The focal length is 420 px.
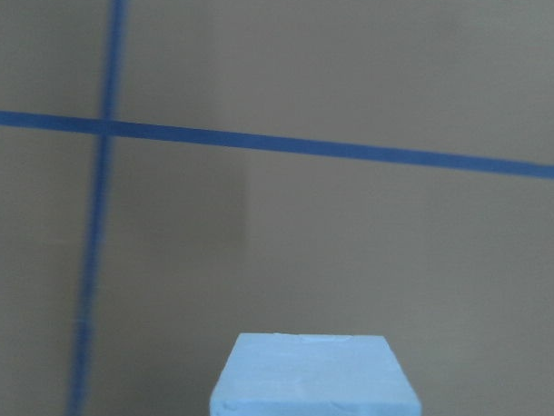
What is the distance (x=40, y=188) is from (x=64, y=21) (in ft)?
0.369

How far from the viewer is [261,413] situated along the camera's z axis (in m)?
0.135

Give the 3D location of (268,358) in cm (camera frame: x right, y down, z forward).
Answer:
(-0.3, 5.9, 16.6)

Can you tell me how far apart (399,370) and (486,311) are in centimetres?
18.5

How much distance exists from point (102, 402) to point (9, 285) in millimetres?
107

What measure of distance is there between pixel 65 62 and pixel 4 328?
0.192 metres

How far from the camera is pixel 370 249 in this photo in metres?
0.300

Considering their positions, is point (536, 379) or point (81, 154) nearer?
point (81, 154)

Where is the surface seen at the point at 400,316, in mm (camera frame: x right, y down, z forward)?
(90, 79, 305)

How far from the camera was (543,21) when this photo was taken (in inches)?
11.18

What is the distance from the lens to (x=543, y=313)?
1.005 ft

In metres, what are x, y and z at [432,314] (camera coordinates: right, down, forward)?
(0.113, 0.078, 0.305)

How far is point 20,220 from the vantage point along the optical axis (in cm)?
29.3

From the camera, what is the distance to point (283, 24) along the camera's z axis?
28.3 cm

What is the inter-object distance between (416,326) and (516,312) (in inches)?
2.93

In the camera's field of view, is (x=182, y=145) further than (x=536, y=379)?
No

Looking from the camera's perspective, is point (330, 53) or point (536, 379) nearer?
point (330, 53)

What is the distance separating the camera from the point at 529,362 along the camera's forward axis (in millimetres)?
311

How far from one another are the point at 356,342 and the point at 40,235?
0.233 meters

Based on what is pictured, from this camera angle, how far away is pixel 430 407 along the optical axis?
31.3cm

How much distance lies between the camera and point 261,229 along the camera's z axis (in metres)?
0.297
